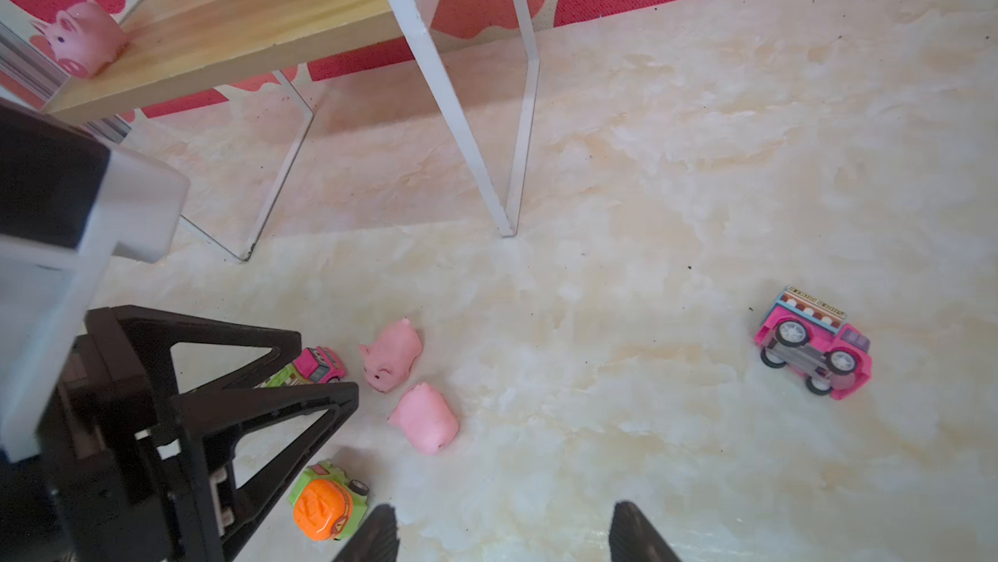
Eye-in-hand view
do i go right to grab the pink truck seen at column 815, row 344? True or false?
true
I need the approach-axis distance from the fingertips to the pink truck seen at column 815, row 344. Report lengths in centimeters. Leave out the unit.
9.6
